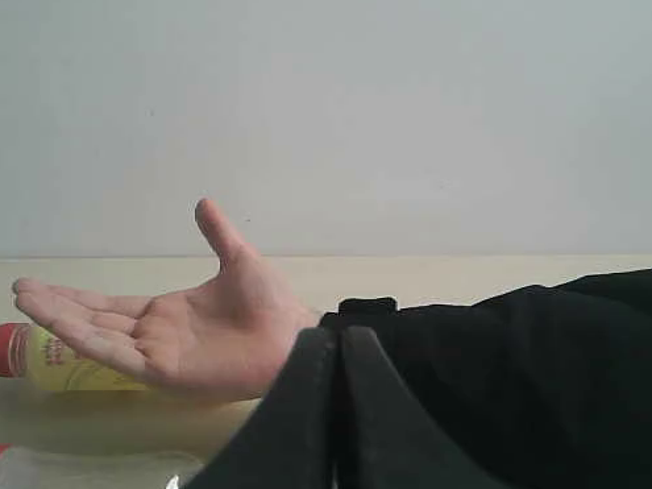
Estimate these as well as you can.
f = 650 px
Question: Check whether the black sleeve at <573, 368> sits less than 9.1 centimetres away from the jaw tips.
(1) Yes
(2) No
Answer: 2

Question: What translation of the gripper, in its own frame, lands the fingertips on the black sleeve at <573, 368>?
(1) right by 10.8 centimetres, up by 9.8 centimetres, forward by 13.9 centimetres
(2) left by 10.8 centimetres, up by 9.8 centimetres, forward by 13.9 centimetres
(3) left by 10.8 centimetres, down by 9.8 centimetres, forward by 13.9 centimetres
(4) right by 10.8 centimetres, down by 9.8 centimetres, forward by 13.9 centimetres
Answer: 4

